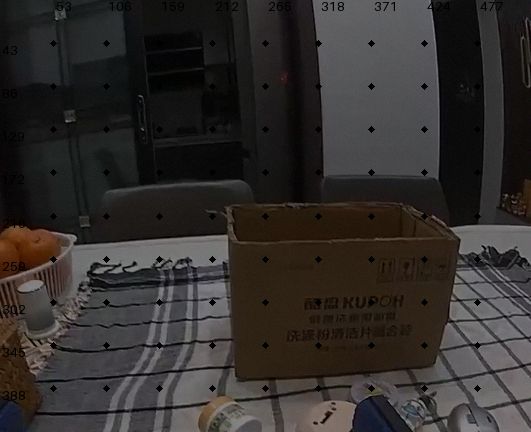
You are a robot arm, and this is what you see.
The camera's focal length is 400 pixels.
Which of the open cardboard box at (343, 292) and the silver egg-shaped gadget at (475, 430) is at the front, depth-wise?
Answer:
the silver egg-shaped gadget
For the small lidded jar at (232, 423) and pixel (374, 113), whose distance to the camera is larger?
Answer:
pixel (374, 113)
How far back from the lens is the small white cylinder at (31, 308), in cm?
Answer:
approx. 44.8 cm
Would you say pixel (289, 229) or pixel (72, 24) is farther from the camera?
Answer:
pixel (72, 24)
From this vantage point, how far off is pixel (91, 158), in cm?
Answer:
approx. 167.7 cm
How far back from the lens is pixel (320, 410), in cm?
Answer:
approx. 30.1 cm
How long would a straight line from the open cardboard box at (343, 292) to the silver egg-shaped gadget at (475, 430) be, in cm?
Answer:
approx. 17.8 cm
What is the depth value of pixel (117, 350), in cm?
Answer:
approx. 43.6 cm
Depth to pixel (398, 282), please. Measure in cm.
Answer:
approx. 36.9 cm
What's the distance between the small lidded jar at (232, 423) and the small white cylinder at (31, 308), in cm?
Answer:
approx. 33.0 cm
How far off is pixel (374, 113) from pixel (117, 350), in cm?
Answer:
approx. 155.0 cm
